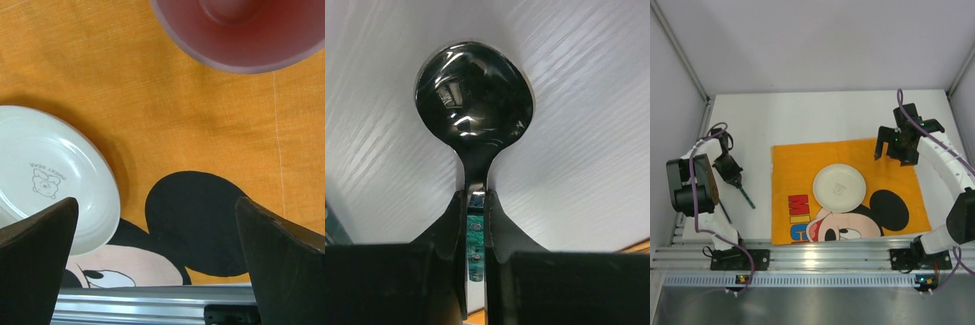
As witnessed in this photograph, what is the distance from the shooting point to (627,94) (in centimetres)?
10.1

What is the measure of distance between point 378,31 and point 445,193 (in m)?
0.088

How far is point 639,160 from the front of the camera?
12.7cm

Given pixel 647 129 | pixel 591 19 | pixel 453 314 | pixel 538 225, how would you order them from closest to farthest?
pixel 453 314
pixel 591 19
pixel 647 129
pixel 538 225

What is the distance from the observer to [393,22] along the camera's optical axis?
82 mm

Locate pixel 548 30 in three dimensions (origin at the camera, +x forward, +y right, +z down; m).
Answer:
(0.085, 0.019, -0.042)

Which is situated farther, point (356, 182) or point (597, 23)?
point (356, 182)

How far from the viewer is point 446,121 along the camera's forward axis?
0.340 ft

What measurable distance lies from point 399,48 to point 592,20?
6.2cm

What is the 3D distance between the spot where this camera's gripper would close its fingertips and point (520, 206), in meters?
0.027

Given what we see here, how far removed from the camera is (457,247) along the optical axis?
7.2cm

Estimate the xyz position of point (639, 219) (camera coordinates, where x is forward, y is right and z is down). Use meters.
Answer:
(0.164, 0.092, 0.035)

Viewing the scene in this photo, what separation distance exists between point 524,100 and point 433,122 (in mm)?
36

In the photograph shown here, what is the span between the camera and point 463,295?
57 millimetres

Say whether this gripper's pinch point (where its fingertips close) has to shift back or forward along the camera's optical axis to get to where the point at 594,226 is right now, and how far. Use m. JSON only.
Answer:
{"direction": "forward", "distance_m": 0.021}

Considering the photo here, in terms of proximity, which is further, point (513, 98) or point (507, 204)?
point (507, 204)

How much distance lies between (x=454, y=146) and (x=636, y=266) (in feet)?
0.286

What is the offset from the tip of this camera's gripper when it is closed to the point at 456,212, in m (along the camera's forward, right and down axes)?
(-0.042, -0.006, 0.001)

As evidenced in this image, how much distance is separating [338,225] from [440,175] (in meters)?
0.089

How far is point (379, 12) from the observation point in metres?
0.080

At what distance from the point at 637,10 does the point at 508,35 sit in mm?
39

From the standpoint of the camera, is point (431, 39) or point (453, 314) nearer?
point (453, 314)

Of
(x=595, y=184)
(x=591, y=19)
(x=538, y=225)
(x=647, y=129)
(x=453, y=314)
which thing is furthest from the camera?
(x=538, y=225)

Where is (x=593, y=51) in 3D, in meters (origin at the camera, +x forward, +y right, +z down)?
(0.089, 0.035, -0.037)

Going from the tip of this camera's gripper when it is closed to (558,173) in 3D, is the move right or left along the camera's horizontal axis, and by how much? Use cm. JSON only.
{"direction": "right", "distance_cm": 4.2}

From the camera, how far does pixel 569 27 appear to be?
0.275 ft

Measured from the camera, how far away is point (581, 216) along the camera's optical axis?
163mm
